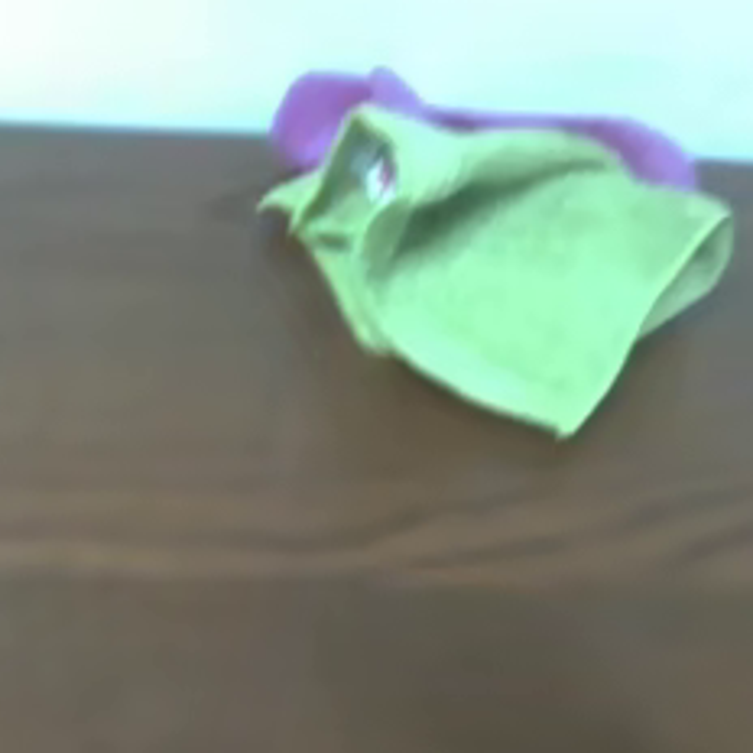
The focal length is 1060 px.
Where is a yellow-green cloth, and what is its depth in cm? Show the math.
Position in the image: (504, 254)
Opposite edges: (318, 169), (649, 326)
Size in pixels = sqrt((649 - 318)**2 + (326 - 169)**2) = 366 px
True size ~ 15.9 cm
Depth = focal length * true size / size in pixels = 1060 * 15.9 / 366 = 46.0 cm
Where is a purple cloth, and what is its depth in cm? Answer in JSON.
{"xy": [296, 124], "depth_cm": 52.9}
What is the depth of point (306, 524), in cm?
36.4
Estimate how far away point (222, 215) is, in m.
0.52
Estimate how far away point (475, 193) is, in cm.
42.4
